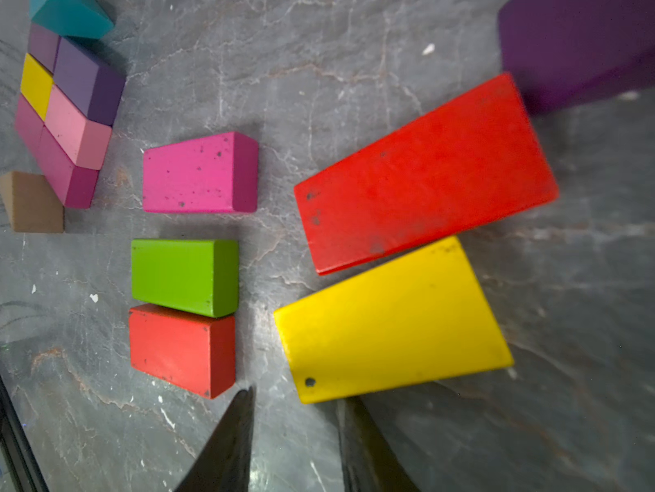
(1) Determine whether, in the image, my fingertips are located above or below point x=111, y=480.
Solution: above
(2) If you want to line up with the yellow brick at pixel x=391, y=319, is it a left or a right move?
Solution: right
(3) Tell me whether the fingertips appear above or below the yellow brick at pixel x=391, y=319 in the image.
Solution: below
